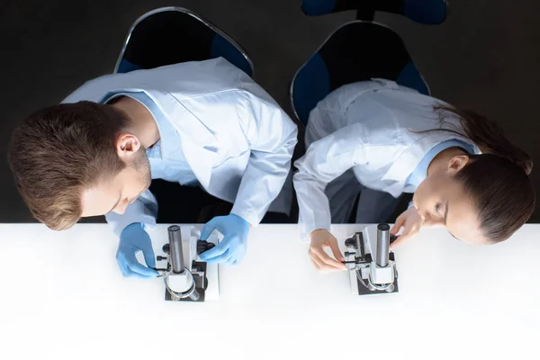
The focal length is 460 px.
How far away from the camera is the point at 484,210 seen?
87cm

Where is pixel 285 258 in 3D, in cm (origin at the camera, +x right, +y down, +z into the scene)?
(4, 18, 102)

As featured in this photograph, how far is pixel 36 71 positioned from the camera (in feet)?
5.86

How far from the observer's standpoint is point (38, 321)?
97cm

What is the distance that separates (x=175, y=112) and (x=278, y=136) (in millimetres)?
276

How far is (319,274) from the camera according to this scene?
1010mm

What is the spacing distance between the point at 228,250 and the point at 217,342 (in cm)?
19

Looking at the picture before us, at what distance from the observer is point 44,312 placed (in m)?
0.98

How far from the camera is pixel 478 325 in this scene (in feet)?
3.21

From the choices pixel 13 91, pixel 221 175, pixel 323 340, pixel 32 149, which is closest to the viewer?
pixel 32 149

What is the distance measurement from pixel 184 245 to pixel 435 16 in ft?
3.04

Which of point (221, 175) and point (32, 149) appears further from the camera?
point (221, 175)

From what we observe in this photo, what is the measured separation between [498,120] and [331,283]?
1.19 meters

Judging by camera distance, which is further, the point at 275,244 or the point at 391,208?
the point at 391,208

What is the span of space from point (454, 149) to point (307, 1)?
1.87 feet

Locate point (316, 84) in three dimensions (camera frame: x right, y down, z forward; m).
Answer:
(0.13, -0.28, 1.33)

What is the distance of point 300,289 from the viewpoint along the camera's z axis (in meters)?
1.00

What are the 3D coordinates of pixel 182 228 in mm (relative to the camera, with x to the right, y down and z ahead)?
(-200, 110, 1043)

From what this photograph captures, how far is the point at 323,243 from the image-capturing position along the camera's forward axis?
100 centimetres

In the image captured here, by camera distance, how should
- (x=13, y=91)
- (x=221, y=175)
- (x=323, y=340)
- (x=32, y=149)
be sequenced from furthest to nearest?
(x=13, y=91)
(x=221, y=175)
(x=323, y=340)
(x=32, y=149)

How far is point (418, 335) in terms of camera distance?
0.97 meters

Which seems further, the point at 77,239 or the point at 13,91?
the point at 13,91

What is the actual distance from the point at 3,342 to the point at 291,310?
0.61m
